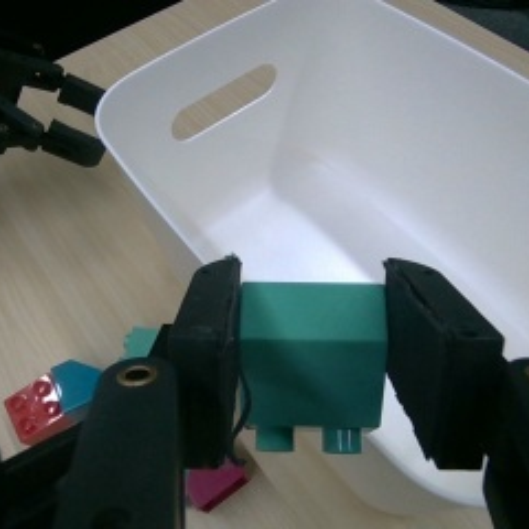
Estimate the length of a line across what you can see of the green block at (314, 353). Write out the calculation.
True size: about 2.9 cm
Edges: (314, 283), (314, 426)
Apparent size = 426 - 283 = 143 px
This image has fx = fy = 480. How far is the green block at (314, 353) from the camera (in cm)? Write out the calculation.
Distance from the camera = focal length * true size / apparent size = 480 * 2.9 / 143 = 9.7 cm
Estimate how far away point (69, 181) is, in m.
0.413
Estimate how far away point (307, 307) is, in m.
0.097
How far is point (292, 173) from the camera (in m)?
0.391
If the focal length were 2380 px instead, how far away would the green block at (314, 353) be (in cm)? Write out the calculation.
Distance from the camera = focal length * true size / apparent size = 2380 * 2.9 / 143 = 48.3 cm
